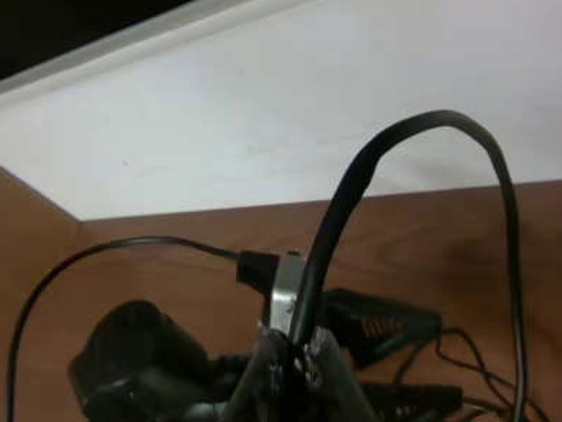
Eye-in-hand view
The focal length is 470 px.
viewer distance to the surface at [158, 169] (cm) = 86.3
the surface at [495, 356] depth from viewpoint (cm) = 53.5
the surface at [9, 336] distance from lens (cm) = 103.8
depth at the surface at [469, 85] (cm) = 52.2
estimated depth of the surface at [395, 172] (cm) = 69.0
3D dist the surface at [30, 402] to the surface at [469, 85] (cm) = 93.2
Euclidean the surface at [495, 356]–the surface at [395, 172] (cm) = 28.6
